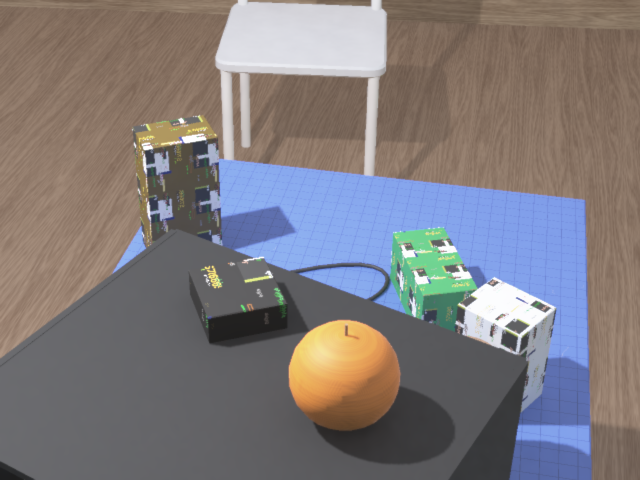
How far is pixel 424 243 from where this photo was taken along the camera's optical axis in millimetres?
1306

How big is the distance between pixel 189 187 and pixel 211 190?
0.097 feet

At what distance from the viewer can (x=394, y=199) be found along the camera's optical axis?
4.995 ft

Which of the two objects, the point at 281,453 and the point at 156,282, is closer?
the point at 281,453

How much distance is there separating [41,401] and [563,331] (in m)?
0.672

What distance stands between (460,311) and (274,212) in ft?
1.425

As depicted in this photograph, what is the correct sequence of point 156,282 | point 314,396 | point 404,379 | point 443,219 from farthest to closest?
point 443,219
point 156,282
point 404,379
point 314,396

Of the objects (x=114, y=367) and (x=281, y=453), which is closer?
(x=281, y=453)

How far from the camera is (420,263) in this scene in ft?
4.169

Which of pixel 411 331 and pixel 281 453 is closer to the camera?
pixel 281 453

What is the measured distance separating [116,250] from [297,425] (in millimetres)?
2082

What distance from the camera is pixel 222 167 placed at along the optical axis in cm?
158.8

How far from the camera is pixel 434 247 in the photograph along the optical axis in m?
1.299

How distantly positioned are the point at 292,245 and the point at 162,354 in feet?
1.793

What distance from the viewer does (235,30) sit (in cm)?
290.3

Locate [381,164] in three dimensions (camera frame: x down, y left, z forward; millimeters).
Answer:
(-227, -185, 3238)

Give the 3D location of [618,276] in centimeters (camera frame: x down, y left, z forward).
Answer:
(9.4, -77.1, 277.9)

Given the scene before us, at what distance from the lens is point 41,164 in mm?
3203

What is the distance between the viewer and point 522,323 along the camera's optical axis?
3.603 feet

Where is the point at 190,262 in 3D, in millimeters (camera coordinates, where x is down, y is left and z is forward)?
(21, 120, 1001)

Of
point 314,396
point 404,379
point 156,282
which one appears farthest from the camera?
point 156,282

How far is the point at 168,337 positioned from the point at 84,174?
7.661 ft

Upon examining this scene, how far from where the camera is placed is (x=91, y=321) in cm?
92.6
